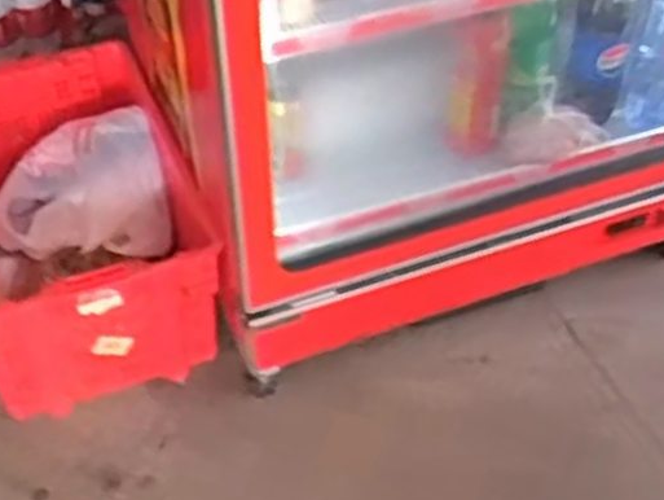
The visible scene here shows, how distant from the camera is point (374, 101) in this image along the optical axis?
1698 millimetres

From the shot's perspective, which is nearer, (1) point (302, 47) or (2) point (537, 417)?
(1) point (302, 47)

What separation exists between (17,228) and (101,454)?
0.465 metres

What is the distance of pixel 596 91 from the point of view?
70.62 inches

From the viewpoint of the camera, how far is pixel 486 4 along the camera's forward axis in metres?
1.510

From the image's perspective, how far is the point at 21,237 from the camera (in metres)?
1.905

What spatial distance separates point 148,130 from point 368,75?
45.7cm

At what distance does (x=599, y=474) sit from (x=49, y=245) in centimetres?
104.4

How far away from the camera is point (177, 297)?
1695 millimetres

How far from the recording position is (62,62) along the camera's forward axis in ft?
6.566

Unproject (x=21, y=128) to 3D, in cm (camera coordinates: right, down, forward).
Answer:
(-61.3, -23.9, 206.0)

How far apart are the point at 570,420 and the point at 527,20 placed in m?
0.681

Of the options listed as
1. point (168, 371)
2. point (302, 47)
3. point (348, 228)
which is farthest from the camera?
point (168, 371)

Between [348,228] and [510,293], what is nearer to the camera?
[348,228]

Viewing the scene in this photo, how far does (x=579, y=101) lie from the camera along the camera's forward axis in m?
1.725

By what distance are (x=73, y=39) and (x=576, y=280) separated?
49.78 inches

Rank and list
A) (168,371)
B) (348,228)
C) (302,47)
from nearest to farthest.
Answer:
(302,47), (348,228), (168,371)

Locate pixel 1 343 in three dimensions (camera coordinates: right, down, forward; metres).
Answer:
(-0.496, 0.141, 1.575)

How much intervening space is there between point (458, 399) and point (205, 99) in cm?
66.9

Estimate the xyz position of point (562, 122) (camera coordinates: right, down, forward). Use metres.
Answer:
(0.395, -0.218, 1.760)

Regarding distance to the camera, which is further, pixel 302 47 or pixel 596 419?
pixel 596 419

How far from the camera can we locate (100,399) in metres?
1.791

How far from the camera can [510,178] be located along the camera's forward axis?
176.4 cm
